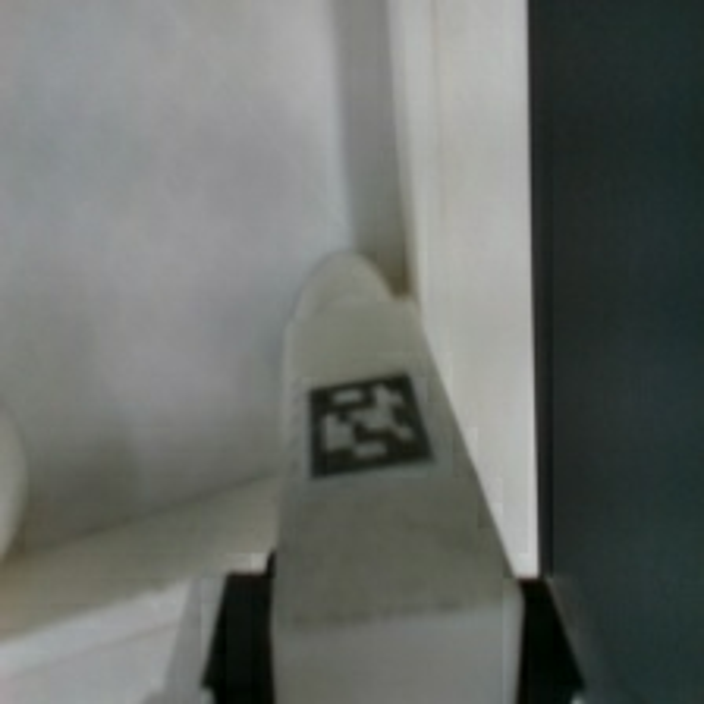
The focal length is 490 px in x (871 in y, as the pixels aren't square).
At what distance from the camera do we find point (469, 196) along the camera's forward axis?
0.116 meters

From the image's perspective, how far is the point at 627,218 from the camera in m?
0.149

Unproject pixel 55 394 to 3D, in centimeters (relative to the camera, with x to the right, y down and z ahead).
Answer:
(-8.8, 0.8, 14.5)

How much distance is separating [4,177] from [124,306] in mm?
35

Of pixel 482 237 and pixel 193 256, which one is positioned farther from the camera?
pixel 193 256

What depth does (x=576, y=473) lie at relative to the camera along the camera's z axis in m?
0.164

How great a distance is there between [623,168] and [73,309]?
0.160 metres

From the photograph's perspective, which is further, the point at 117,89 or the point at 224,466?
the point at 224,466

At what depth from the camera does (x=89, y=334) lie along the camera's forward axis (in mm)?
142

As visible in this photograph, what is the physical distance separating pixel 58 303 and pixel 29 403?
0.068 ft

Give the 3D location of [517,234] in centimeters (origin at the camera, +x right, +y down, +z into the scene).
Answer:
(3.8, -1.5, 11.9)

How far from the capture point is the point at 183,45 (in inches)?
5.09

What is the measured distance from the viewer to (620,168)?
14.6 cm

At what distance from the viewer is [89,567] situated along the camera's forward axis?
0.145m

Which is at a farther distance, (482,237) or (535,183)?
(535,183)

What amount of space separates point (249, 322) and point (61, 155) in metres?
0.055

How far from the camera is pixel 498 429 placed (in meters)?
0.129

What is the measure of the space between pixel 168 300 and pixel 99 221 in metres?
0.021

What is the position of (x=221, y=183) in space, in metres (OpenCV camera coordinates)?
(-0.037, -0.025, 0.136)

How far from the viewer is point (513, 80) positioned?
0.112 metres

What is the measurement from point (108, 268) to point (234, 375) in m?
0.038
